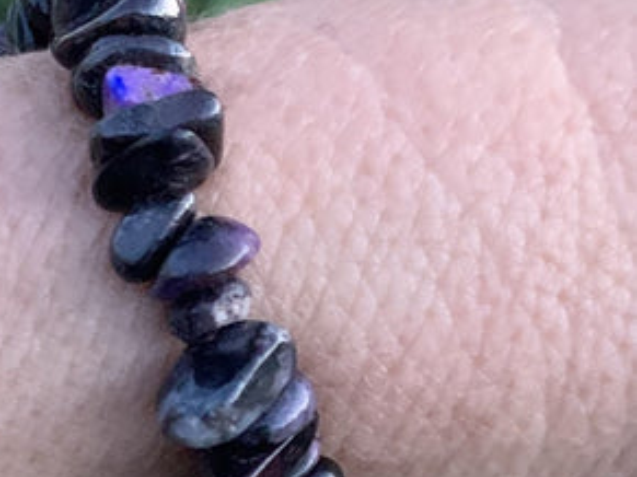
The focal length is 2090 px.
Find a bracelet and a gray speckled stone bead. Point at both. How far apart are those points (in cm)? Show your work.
Bracelet: pixel (204, 300), depth ≈ 17.7 cm
Gray speckled stone bead: pixel (226, 384), depth ≈ 17.3 cm
Gap across the image ≈ 0.7 cm
Depth gap = 17.7 − 17.3 = 0.4 cm
Straight-line distance = √(gap across the image² + depth gap²) = √(0.7² + 0.4²) = 0.8 cm
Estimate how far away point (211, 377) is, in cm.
17.4
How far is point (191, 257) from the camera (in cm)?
17.5
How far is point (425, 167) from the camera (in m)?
0.187
